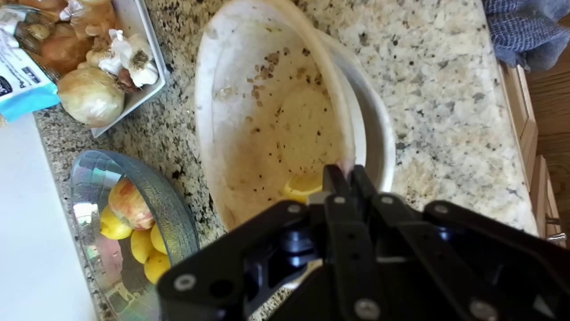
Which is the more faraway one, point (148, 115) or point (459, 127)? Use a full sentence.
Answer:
Of point (148, 115) and point (459, 127), the one farther from the camera is point (148, 115).
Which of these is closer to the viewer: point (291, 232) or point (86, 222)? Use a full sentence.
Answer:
Comparing point (291, 232) and point (86, 222), the smaller distance from the camera belongs to point (291, 232).
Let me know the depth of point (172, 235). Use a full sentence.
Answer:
The estimated depth of point (172, 235) from the camera is 15.6 inches.
